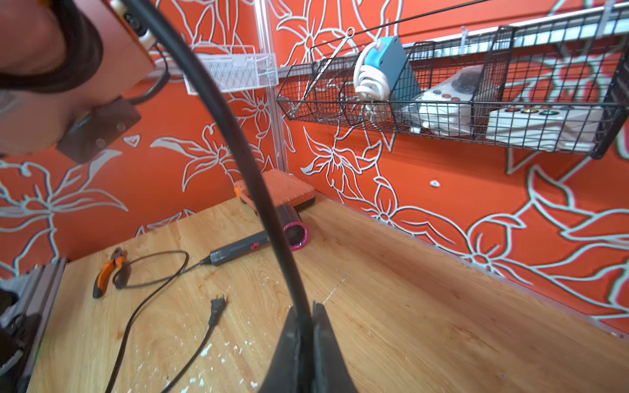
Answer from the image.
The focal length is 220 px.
**Question:** How far away from the viewer does point (71, 148) sit? Tell me briefly.
**Answer:** Looking through the camera, point (71, 148) is about 7.5 inches away.

**Question:** Using depth, how far is point (69, 195) from point (284, 176)? Tell me briefly.
**Answer:** The direct distance between point (69, 195) and point (284, 176) works out to 23.9 inches.

**Question:** What's the distance to point (438, 94) from the camera position? Tell me briefly.
**Answer:** From the viewpoint of this photo, point (438, 94) is 12.5 inches away.

**Question:** Kindly provide the distance between point (87, 74) and point (123, 157). Tell me briefly.
**Answer:** distance from point (87, 74) to point (123, 157) is roughly 25.2 inches

**Question:** Give the depth of point (87, 74) relative to the camera. Tell me briefly.
**Answer:** From where the picture was taken, point (87, 74) is about 5.7 inches away.

**Question:** Which is farther away in this picture, point (308, 251) or point (123, 157)? Tell me briefly.
**Answer:** Of point (308, 251) and point (123, 157), the one with the larger depth is point (123, 157).

**Question:** Depth of point (284, 176) from the viewer? Tell me briefly.
**Answer:** Point (284, 176) has a depth from the camera of 32.6 inches.

**Question:** What's the camera depth reading for point (69, 195)? Tell me briefly.
**Answer:** The range from the camera to point (69, 195) is 23.4 inches.

